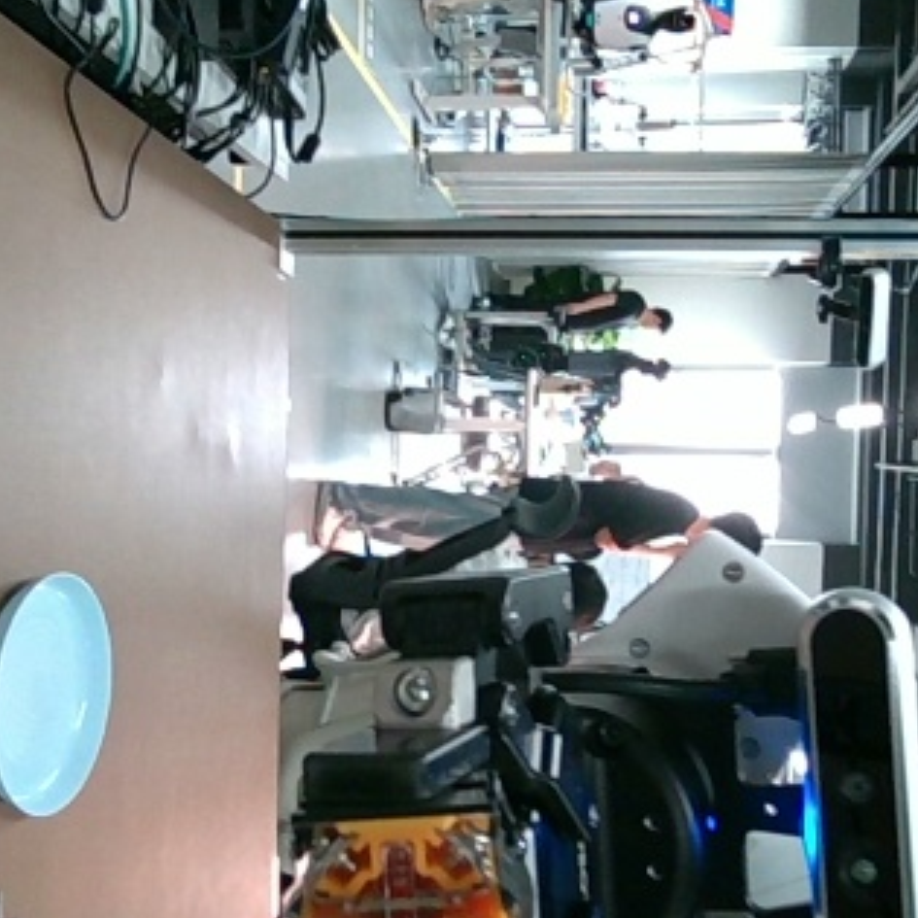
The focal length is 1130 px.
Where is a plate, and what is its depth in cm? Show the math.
Pixel: (45, 674)
Opposite edges: (42, 578), (42, 814)
Size in the image = 814 - 578 = 236 px
Physical size ≈ 18.7 cm
Depth = focal length * physical size / size in the image = 1130 * 18.7 / 236 = 89.5 cm
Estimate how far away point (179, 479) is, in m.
1.192
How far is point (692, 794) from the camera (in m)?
0.291
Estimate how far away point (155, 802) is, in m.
1.153
